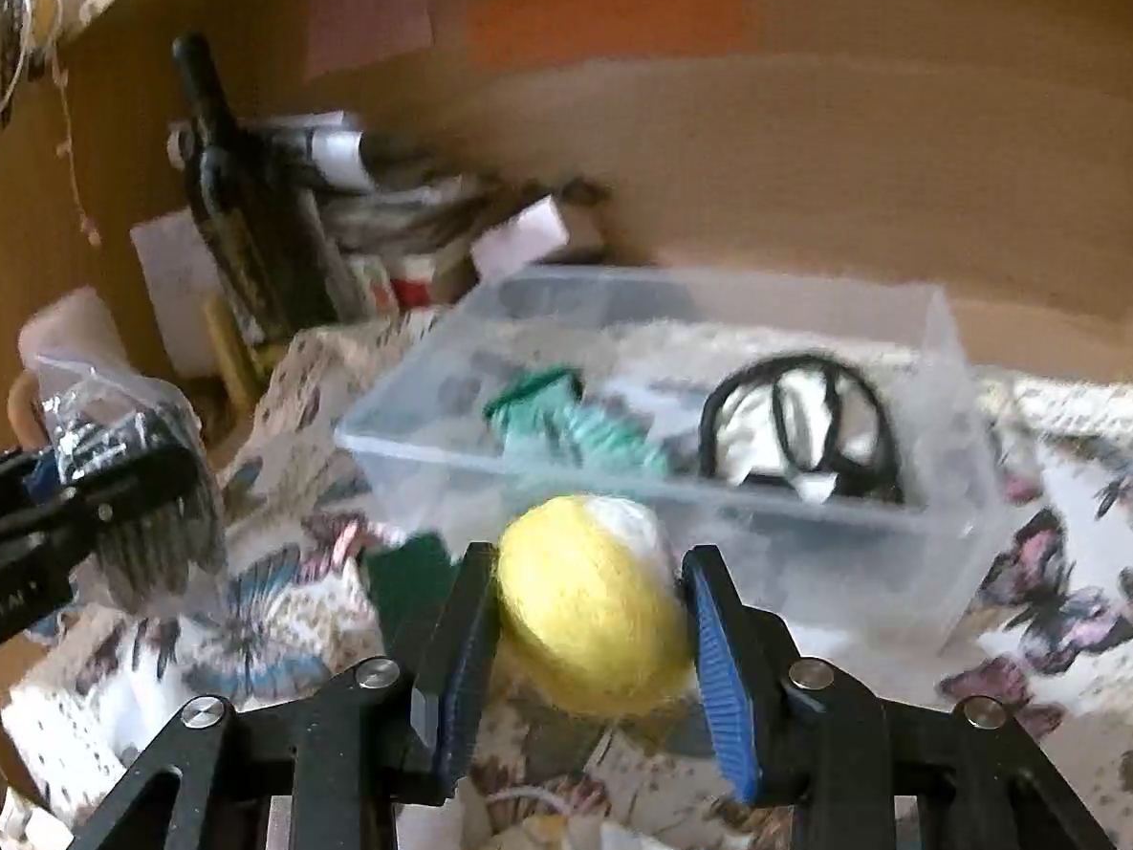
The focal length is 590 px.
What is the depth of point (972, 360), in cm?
37.5
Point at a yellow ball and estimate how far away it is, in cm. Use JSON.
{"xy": [596, 624], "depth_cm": 9.9}
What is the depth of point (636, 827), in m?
0.155
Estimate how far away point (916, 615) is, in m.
0.182
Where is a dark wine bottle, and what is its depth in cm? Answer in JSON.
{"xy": [246, 198], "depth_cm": 31.3}
